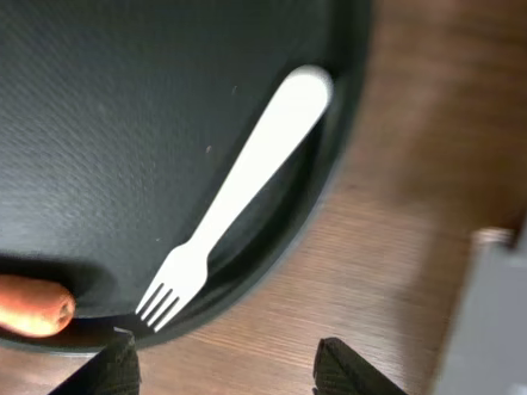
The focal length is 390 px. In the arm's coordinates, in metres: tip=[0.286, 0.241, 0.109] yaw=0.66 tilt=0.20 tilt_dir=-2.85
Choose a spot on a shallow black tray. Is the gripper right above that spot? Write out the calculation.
Shallow black tray: pixel (62, 112)
Spot straight below the gripper: (269, 206)
Error right in the image ≈ -0.110 m
Error up in the image ≈ 0.045 m
Image right, in the arm's axes = (cos(yaw), sin(yaw)) = (cos(0.66), sin(0.66)) = (0.790, 0.613)
Image up, in the arm's axes = (-sin(yaw), cos(yaw)) = (-0.613, 0.790)
Move = error right × image right + error up × image up = -0.110 × (0.790, 0.613) + 0.045 × (-0.613, 0.790) = (-0.114, -0.032) m
Target = tip + move = (0.286, 0.241) + (-0.114, -0.032) = (0.172, 0.209) m
Length of the move = √((-0.114)² + (-0.032)²) = 0.118 m
Lined up (within 0.02 m)? 0.118 ≥ 0.02, so no
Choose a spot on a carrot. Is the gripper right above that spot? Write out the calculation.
Carrot: pixel (25, 304)
Spot straight below the gripper: (269, 206)
Error right in the image ≈ -0.131 m
Error up in the image ≈ -0.058 m
Image right, in the arm's axes = (cos(yaw), sin(yaw)) = (cos(0.66), sin(0.66)) = (0.790, 0.613)
Image up, in the arm's axes = (-sin(yaw), cos(yaw)) = (-0.613, 0.790)
Move = error right × image right + error up × image up = -0.131 × (0.790, 0.613) + (-0.058) × (-0.613, 0.790) = (-0.068, -0.126) m
Target = tip + move = (0.286, 0.241) + (-0.068, -0.126) = (0.218, 0.115) m
Length of the move = √((-0.068)² + (-0.126)²) = 0.143 m
Lined up (within 0.02 m)? 0.143 ≥ 0.02, so no
